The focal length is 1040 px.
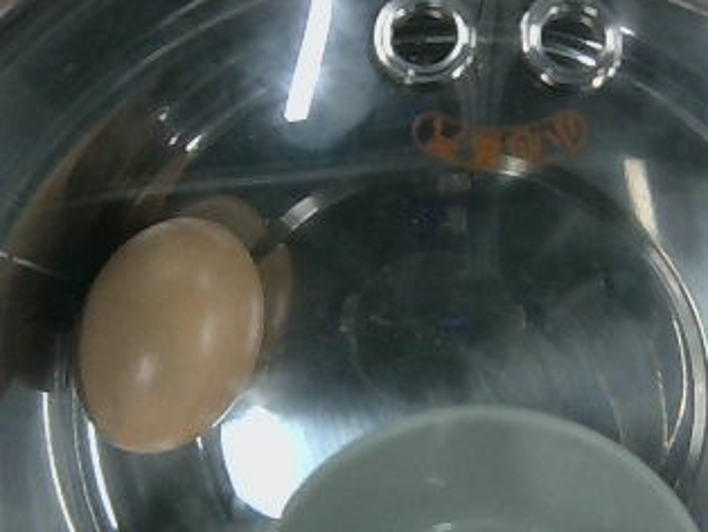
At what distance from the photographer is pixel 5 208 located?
193 millimetres

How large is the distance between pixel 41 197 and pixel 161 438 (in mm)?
71

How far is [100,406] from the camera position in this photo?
239 mm

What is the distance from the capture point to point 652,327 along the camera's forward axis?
0.873 feet

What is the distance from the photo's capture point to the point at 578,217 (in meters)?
0.260

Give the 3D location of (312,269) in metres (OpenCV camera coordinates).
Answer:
(-0.010, 0.001, 0.258)

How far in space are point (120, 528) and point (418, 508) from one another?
0.399 ft

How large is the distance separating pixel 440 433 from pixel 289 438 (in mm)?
126

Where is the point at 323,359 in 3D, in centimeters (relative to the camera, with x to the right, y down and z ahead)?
(-0.8, 2.4, 26.7)

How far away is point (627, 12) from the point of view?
7.58 inches

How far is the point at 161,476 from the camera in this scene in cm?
25.1

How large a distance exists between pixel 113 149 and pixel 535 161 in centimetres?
10.3

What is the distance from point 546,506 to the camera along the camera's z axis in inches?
5.58

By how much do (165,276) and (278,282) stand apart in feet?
0.098

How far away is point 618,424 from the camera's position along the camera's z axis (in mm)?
270

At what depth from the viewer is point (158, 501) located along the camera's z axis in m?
0.251

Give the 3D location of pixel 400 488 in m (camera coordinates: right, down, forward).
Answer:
(0.007, 0.031, 0.147)
